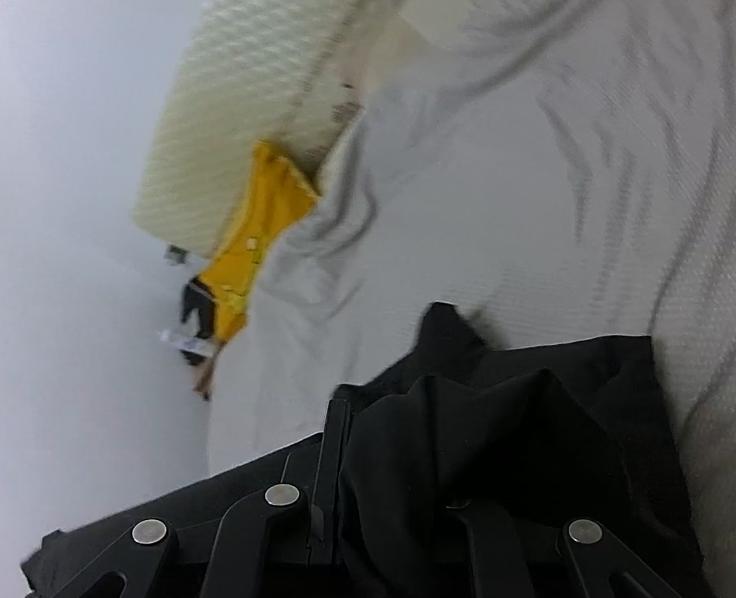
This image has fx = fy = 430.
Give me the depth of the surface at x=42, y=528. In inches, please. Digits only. 39.7
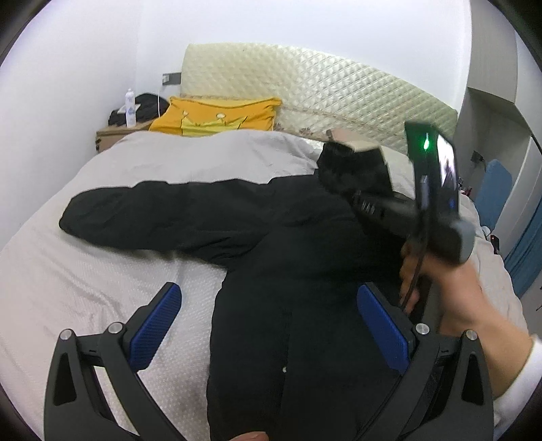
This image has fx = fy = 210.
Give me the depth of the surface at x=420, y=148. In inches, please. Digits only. 4.8
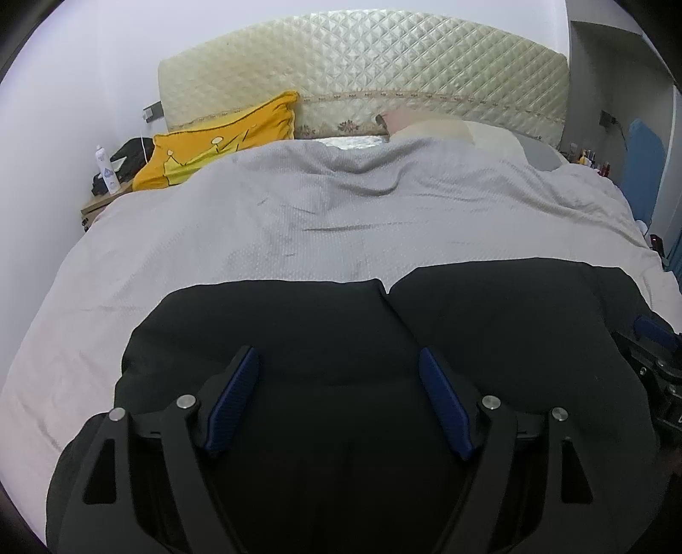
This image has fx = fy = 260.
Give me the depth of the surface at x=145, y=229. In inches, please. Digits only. 16.4
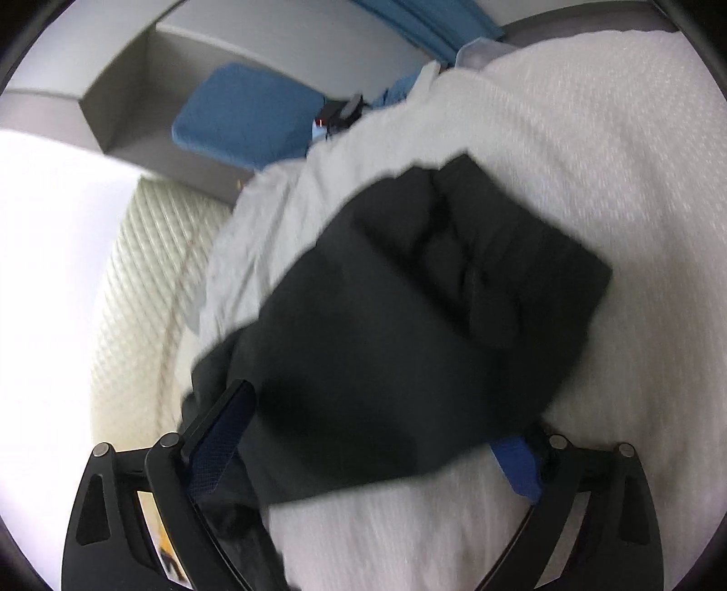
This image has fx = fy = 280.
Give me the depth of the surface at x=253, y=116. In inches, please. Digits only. 24.2
